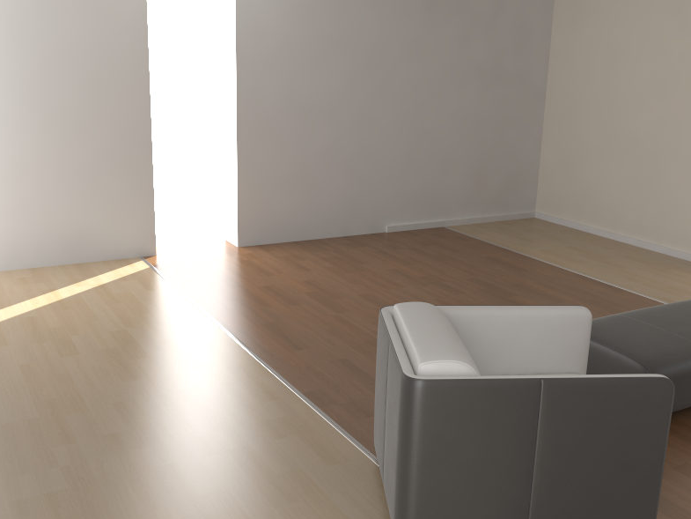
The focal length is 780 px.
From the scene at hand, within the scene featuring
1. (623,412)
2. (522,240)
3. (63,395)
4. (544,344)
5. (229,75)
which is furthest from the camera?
(522,240)

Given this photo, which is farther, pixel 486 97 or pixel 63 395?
pixel 486 97

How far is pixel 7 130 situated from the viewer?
565 cm

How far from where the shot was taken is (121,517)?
286cm

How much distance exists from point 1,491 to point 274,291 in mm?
2736

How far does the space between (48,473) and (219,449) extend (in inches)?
26.5

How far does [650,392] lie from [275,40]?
4.78 meters

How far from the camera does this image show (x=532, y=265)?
6.40 m

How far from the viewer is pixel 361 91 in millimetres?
6960

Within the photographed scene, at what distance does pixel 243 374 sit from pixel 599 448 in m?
2.08

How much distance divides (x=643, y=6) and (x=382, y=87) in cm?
243

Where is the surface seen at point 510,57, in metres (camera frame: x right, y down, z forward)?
(1.64, -2.00, 7.69)

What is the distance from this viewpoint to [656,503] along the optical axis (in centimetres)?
266

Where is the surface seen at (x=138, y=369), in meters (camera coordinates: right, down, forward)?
(-1.09, 0.58, 4.16)

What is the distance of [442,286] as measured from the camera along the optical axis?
5753mm

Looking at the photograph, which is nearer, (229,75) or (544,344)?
(544,344)

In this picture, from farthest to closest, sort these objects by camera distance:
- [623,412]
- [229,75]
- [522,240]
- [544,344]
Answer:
1. [522,240]
2. [229,75]
3. [544,344]
4. [623,412]

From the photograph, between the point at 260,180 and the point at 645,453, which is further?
the point at 260,180

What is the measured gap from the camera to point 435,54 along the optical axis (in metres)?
7.25

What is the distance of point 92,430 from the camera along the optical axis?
3.50 m

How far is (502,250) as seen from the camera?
6869 mm

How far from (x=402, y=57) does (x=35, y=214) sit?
11.2ft

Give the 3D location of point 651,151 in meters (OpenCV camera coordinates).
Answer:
(2.76, -0.97, 6.94)
